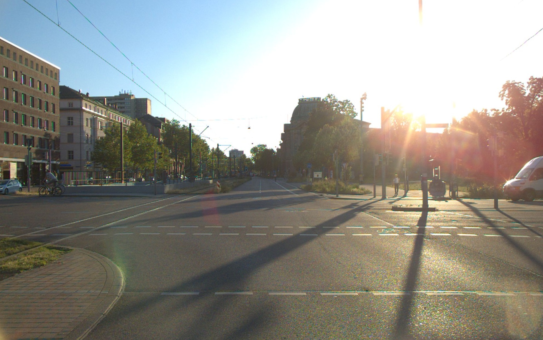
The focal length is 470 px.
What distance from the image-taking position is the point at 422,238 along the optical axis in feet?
38.2

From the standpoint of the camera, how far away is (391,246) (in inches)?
404

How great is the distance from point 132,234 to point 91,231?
1.79 m

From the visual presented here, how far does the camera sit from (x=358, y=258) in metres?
8.92

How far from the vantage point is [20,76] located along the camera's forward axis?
245 feet

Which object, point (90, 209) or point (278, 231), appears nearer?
point (278, 231)

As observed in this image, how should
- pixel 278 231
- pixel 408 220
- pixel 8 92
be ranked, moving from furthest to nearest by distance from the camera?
pixel 8 92
pixel 408 220
pixel 278 231

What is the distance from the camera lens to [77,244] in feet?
35.5

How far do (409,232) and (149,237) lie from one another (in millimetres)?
6817

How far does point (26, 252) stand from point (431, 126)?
17284 mm

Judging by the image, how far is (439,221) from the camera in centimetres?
1580

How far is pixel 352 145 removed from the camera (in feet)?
163

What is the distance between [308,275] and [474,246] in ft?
15.8

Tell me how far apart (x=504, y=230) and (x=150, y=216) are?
481 inches

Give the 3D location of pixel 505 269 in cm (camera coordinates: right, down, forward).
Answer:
(389, 157, 783)

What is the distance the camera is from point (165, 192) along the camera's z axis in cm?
3935

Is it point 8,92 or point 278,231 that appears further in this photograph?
point 8,92

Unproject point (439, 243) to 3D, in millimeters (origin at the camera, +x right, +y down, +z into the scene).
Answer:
(3785, 1581, 10658)

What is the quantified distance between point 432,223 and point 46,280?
1171cm

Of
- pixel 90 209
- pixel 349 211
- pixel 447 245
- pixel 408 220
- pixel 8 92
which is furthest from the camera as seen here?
pixel 8 92

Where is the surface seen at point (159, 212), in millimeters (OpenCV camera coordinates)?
(-4666, 1698, 19879)

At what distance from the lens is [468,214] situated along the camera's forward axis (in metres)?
18.4
